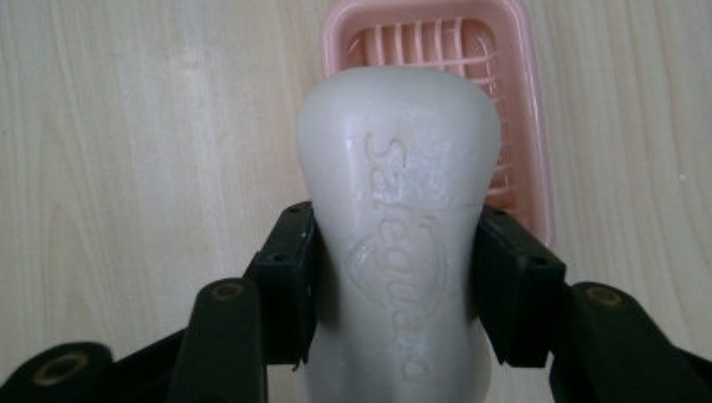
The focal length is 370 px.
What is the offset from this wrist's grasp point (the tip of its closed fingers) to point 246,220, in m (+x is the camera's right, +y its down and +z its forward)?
(-0.061, 0.003, 0.063)

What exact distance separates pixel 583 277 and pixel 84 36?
271mm

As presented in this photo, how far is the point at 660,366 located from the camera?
50 mm

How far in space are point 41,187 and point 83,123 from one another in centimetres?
3.7

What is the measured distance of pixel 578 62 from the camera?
0.178 meters

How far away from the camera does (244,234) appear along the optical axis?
17.5 centimetres

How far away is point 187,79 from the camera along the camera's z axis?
177 mm

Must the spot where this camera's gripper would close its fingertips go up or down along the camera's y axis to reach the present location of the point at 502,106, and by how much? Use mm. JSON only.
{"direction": "up", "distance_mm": 48}

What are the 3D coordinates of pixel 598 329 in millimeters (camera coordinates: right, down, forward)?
(38, 20, 57)

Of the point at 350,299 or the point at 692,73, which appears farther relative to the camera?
the point at 692,73

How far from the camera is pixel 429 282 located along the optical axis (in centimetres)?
6.8

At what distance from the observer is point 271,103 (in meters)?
0.177

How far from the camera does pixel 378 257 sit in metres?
0.068

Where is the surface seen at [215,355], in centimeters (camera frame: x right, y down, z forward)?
(-2.0, 2.2, 5.1)

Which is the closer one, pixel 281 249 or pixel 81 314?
pixel 281 249

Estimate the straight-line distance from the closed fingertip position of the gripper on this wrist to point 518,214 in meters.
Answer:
0.074

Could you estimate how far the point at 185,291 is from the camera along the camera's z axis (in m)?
0.174

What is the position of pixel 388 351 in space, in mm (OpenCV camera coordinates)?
(6, 28, 68)

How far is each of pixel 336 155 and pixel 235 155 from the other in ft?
0.391

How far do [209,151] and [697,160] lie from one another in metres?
0.240

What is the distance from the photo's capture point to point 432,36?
0.495ft

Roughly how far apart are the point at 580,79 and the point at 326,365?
182mm

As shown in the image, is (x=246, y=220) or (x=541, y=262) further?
(x=246, y=220)

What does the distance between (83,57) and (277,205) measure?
4.73 inches

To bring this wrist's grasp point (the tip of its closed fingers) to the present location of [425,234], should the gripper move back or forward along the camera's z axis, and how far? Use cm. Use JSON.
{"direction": "back", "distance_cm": 4.4}
